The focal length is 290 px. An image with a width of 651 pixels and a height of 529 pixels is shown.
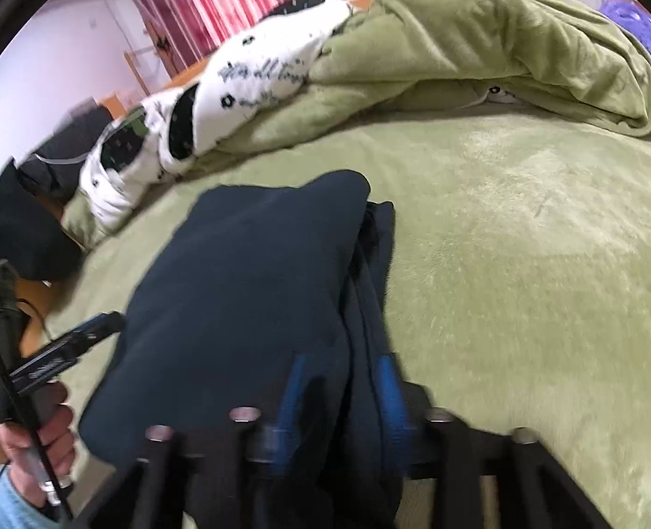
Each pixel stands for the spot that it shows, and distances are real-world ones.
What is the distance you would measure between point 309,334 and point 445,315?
0.307 feet

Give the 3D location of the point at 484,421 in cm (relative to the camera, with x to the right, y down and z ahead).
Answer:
(9.0, 8.8, 12.7)

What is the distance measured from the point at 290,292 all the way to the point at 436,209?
0.526 ft

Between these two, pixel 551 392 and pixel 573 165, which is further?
pixel 573 165

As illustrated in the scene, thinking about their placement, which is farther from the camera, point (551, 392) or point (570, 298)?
point (570, 298)

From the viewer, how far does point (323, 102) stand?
41.2 centimetres

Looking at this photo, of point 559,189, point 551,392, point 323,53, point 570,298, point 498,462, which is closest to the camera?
point 498,462

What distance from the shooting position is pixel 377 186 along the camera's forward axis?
305 mm

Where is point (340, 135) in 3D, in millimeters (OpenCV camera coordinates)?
(21, -209, 430)

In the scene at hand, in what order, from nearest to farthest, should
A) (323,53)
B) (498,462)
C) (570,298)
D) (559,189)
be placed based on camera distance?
(498,462) < (570,298) < (559,189) < (323,53)

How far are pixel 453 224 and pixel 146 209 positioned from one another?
0.688 meters

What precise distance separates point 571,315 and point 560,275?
0.035 meters

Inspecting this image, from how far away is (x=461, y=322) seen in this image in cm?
17.5

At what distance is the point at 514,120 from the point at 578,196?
0.199 metres

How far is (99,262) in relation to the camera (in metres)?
0.556

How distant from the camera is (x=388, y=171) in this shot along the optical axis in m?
0.319

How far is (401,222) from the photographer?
257 millimetres

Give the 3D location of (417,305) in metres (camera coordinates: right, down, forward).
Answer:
(0.066, 0.029, 0.196)

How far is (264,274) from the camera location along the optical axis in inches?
7.83

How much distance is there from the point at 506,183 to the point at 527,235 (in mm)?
78

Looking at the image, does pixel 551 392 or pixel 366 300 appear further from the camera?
pixel 366 300

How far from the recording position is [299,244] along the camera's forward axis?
0.688 ft

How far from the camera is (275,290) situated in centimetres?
18.7
